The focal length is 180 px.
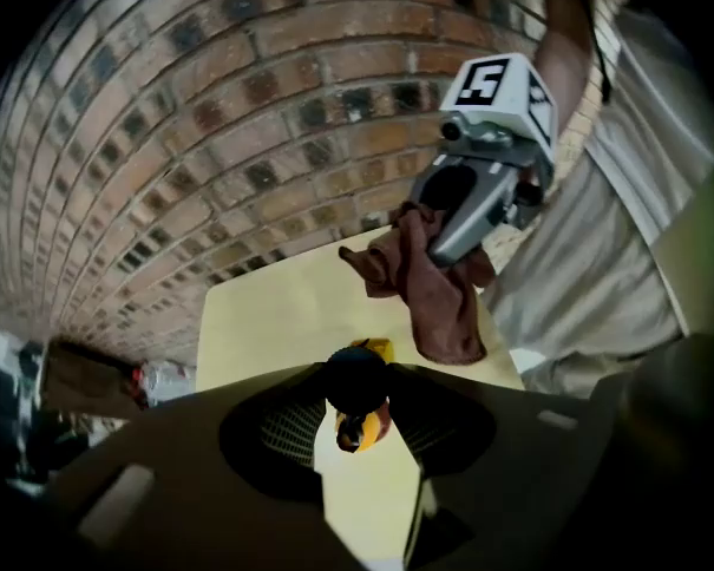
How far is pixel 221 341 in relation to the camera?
12.82 inches

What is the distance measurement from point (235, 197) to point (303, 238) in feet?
0.537

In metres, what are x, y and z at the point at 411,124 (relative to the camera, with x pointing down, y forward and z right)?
(-0.268, 0.227, 0.092)

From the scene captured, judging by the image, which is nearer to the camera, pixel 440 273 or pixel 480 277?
pixel 440 273

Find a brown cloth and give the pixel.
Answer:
(443,303)

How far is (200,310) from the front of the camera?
482 millimetres

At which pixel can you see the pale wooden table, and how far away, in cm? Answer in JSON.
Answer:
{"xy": [276, 320], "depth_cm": 33.3}

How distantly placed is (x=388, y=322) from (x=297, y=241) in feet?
0.852

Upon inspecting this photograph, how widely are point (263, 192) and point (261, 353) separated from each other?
0.293m

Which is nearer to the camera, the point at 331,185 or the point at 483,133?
the point at 483,133

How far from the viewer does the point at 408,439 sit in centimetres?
7.7

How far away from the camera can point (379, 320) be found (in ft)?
0.993

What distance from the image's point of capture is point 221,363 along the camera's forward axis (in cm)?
30.0

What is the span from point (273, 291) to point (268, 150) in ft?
0.896

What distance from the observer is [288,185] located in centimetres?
26.9

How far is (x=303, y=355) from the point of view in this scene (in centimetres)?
29.1

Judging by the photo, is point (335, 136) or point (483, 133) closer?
point (483, 133)

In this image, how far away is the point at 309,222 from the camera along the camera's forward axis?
1.140 ft

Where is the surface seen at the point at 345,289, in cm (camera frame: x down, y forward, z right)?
(0.8, 34.3, -2.3)

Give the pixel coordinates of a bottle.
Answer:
(358, 382)
